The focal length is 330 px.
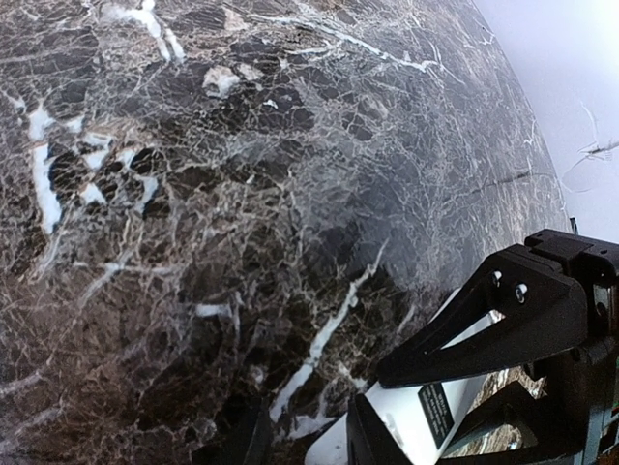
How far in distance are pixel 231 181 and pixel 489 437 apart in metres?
0.24

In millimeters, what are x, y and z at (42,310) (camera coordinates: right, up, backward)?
(-68, -20, -67)

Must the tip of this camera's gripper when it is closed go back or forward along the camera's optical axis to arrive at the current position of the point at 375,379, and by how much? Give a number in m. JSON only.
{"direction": "forward", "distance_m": 0.036}

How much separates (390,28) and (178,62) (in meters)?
0.17

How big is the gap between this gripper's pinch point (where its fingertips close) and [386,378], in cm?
3.4

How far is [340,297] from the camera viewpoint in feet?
0.41

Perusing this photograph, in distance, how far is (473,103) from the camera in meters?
0.27

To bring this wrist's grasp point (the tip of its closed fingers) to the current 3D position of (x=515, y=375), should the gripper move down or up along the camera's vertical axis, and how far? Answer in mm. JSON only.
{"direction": "down", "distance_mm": 62}

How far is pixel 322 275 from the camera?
123 mm

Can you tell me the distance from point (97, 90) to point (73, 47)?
2.1cm

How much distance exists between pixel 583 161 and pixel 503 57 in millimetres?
279

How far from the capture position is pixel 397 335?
0.14 metres

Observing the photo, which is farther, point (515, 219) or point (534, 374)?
point (515, 219)

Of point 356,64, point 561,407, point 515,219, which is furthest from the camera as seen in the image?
point 515,219

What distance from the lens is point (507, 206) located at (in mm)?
260

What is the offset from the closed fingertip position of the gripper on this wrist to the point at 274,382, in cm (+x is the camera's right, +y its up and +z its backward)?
(-1.1, 0.5, -1.0)

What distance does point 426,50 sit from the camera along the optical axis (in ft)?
0.76

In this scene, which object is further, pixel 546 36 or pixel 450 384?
pixel 546 36

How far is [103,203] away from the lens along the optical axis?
83mm

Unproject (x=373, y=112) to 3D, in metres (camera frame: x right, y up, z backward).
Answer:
(0.038, 0.063, -0.163)

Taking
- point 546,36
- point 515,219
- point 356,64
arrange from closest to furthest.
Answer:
point 356,64
point 515,219
point 546,36

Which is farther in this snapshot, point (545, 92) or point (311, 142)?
point (545, 92)

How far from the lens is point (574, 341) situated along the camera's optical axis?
78 millimetres

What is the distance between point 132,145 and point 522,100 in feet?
1.93

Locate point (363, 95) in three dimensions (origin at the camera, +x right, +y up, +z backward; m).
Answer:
(0.033, 0.073, -0.162)

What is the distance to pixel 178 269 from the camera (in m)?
0.09

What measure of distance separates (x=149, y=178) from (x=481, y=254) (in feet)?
0.68
